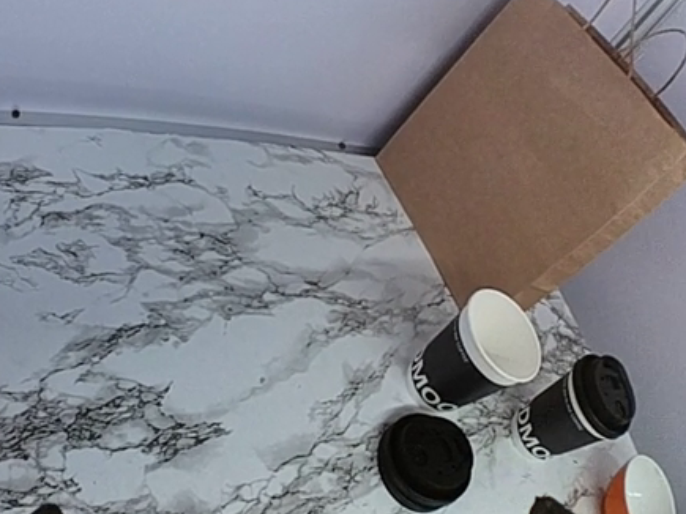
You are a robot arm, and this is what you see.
What is the distance between the camera and pixel x=630, y=391, in inches? No need to be exact. Spell it out.
Answer:
nineteen inches
Please tell me the depth of pixel x=103, y=344 as seen from the camera. Answer in inches. No need to be exact. Spell it out.
Answer:
fifteen inches
What's the depth to pixel x=666, y=301, in inches? No need to be exact. Spell it out.
Answer:
twenty-seven inches
Kindly provide the distance between pixel x=417, y=469 and pixel x=630, y=391. Answer in inches. No need to be exact. Spell it out.
Answer:
ten inches
Let me know the depth of pixel x=149, y=371. Answer in inches. No need to be exact. Spell it out.
Answer:
fifteen inches
Which is the closer of the two, pixel x=417, y=469 or pixel x=245, y=82?
Answer:
pixel x=417, y=469
what is distance of pixel x=546, y=33 to the camera
Answer in inches. No need to be exact. Spell it out.
Answer:
twenty inches
What's the 3D distance pixel x=149, y=371 to pixel x=245, y=82, in inches? No need to be exact. Spell it out.
Answer:
thirteen inches
